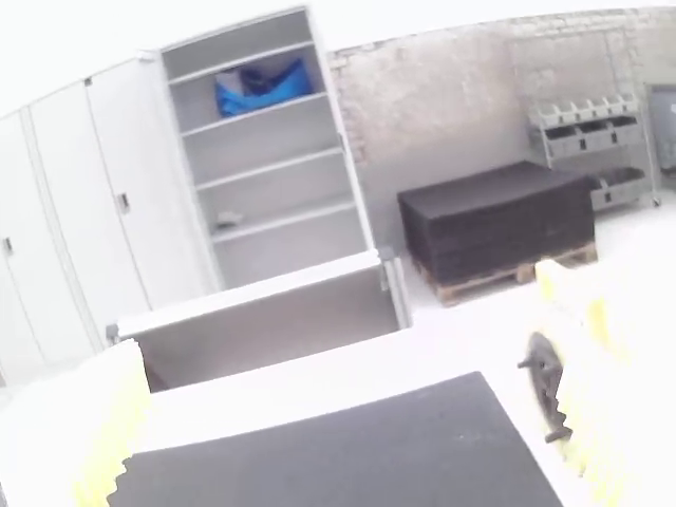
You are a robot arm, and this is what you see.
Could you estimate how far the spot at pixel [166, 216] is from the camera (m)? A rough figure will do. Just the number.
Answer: 3.38
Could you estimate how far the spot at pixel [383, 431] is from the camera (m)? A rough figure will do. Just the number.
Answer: 0.80
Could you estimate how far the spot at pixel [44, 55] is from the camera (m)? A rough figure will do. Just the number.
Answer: 3.24
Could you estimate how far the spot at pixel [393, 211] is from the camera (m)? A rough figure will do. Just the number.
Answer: 3.92
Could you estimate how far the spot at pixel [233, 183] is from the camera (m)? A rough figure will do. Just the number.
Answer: 3.69
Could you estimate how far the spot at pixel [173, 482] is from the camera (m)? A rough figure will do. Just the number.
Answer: 0.78
